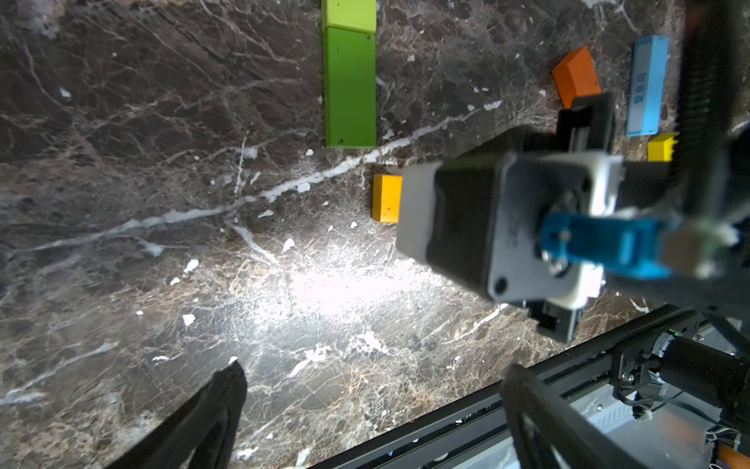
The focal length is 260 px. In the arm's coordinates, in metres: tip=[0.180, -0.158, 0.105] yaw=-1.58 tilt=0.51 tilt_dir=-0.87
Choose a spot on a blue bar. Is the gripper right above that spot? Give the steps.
Blue bar: pixel (652, 47)
Spot straight below the gripper: (315, 287)
Offset right in the image: about 0.328 m
Offset up in the image: about 0.186 m
Image right, in the arm's axes = (cos(yaw), sin(yaw)) = (cos(-1.58), sin(-1.58)) = (-0.009, -1.000)
Image up, in the arm's axes = (-sin(yaw), cos(yaw)) = (1.000, -0.009)
Move = offset right * image right + offset up * image up = 0.328 * (-0.009, -1.000) + 0.186 * (1.000, -0.009) = (0.183, -0.330) m
New position = tip + move = (0.180, -0.158) + (0.183, -0.330) = (0.363, -0.488) m
Distance to move = sqrt(0.183^2 + (-0.330)^2) = 0.377 m
Lined up (within 0.02 m)? 0.377 >= 0.02, so no
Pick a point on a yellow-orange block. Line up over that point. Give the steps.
Yellow-orange block: pixel (386, 188)
Spot straight below the gripper: (315, 287)
Offset right in the image: about 0.045 m
Offset up in the image: about 0.062 m
Image right, in the arm's axes = (cos(yaw), sin(yaw)) = (cos(-1.58), sin(-1.58)) = (-0.009, -1.000)
Image up, in the arm's axes = (-sin(yaw), cos(yaw)) = (1.000, -0.009)
Move = offset right * image right + offset up * image up = 0.045 * (-0.009, -1.000) + 0.062 * (1.000, -0.009) = (0.062, -0.046) m
New position = tip + move = (0.180, -0.158) + (0.062, -0.046) = (0.242, -0.204) m
Distance to move = sqrt(0.062^2 + (-0.046)^2) = 0.077 m
Lined up before the move (within 0.02 m)? 0.077 >= 0.02, so no
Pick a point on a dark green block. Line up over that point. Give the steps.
Dark green block: pixel (347, 46)
Spot straight below the gripper: (315, 287)
Offset right in the image: about 0.021 m
Offset up in the image: about 0.139 m
Image right, in the arm's axes = (cos(yaw), sin(yaw)) = (cos(-1.58), sin(-1.58)) = (-0.009, -1.000)
Image up, in the arm's axes = (-sin(yaw), cos(yaw)) = (1.000, -0.009)
Move = offset right * image right + offset up * image up = 0.021 * (-0.009, -1.000) + 0.139 * (1.000, -0.009) = (0.139, -0.022) m
New position = tip + move = (0.180, -0.158) + (0.139, -0.022) = (0.319, -0.180) m
Distance to move = sqrt(0.139^2 + (-0.022)^2) = 0.141 m
Lined up before the move (within 0.02 m)? 0.141 >= 0.02, so no
